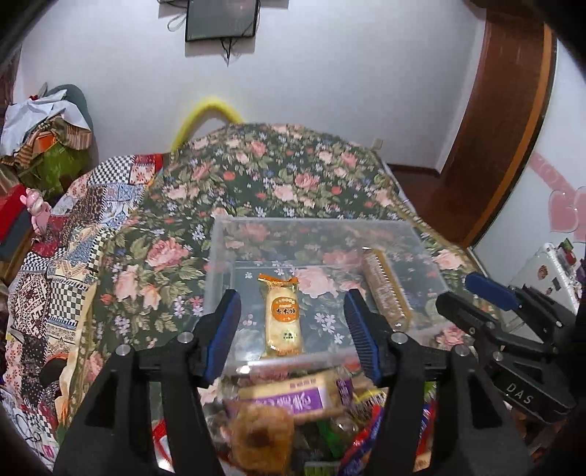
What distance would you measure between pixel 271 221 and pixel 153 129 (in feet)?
4.754

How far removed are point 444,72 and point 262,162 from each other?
192.3 cm

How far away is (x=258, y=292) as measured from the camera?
0.879 ft

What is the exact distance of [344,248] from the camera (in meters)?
0.299

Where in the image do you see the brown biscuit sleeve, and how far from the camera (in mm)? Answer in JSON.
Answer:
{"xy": [385, 289], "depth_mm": 256}

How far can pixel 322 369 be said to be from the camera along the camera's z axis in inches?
7.30

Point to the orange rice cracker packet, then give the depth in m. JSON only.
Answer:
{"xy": [284, 318], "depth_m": 0.221}

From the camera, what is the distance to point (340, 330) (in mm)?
244

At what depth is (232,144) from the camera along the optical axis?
1.784 ft

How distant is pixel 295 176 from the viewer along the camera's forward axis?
1.823 feet

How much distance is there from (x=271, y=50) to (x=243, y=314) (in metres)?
1.428

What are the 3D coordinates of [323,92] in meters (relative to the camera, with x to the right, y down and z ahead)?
(0.198, -0.970, 1.286)

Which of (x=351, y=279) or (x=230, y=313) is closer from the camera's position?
(x=230, y=313)

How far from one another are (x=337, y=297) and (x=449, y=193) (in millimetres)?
2213

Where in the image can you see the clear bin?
(311, 223)

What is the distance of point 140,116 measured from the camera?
3.463ft

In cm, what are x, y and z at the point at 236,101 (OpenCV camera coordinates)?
(-36.1, -85.9, 120.9)

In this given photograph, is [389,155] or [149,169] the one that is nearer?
[149,169]

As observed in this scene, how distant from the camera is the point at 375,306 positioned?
27.0 cm

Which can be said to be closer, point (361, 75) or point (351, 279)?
point (351, 279)
